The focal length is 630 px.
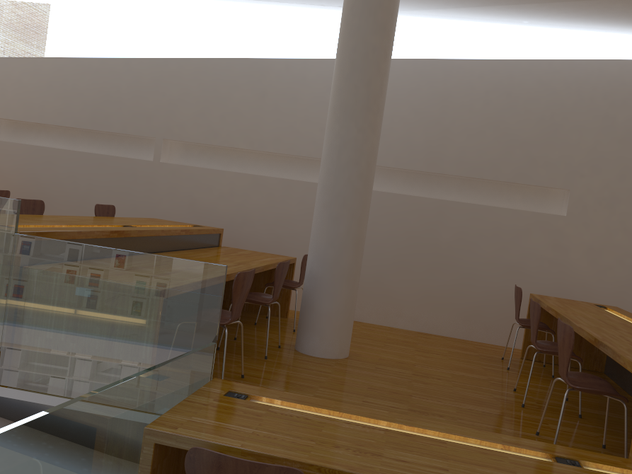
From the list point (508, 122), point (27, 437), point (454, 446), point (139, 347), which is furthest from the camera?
point (508, 122)

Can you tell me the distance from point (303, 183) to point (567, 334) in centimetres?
387

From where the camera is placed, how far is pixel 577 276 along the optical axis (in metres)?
6.20

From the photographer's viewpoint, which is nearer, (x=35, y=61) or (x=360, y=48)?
(x=360, y=48)

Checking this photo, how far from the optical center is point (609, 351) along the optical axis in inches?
128

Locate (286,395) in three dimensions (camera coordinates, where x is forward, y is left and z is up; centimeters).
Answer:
(291, 14, -73)

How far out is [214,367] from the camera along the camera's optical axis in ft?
13.3

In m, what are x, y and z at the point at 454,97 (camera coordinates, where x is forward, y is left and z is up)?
(6.37, -1.41, 1.42)

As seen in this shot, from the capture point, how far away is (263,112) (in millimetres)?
6736

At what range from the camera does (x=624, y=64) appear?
6083 millimetres

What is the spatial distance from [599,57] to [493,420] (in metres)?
4.18

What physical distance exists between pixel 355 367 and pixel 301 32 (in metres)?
3.87

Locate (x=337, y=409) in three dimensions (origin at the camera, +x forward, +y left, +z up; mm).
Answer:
(2794, -94, -770)

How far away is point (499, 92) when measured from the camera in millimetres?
6298

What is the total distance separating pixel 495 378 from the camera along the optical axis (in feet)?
15.9

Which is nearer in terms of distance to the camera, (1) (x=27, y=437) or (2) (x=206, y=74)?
(1) (x=27, y=437)

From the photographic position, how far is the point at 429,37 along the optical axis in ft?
21.4

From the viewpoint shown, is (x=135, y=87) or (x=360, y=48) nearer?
(x=360, y=48)

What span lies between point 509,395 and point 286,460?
2.67 metres

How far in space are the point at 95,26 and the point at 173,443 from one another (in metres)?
6.20

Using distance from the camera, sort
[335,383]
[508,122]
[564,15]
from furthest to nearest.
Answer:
[508,122]
[564,15]
[335,383]

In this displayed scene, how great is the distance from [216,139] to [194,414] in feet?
15.5

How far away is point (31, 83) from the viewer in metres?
7.22
